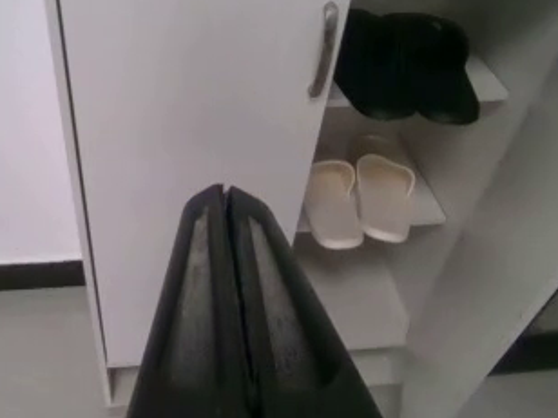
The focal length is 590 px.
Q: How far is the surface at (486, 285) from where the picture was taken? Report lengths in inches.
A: About 32 inches.
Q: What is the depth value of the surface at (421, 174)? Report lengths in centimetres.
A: About 92 centimetres.
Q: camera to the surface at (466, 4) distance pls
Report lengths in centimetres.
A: About 80 centimetres.
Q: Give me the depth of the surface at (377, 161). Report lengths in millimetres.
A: About 874 millimetres.
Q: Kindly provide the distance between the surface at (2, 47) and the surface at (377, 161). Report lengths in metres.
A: About 0.53 metres.
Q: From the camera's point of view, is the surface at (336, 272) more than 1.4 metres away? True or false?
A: False.
